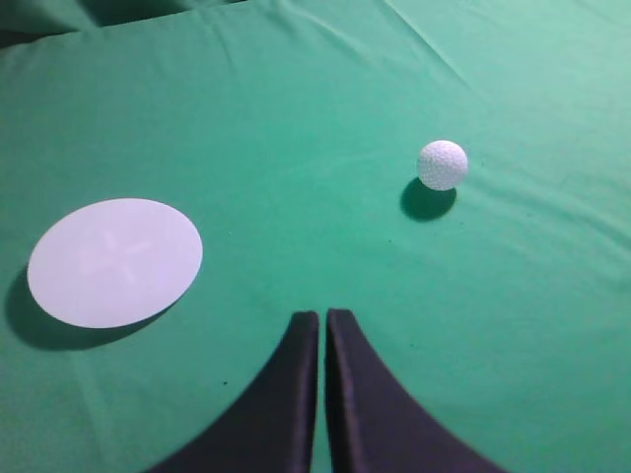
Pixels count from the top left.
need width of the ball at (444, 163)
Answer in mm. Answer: 37 mm
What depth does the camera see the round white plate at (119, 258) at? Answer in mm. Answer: 357 mm
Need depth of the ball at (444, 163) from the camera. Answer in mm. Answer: 375 mm
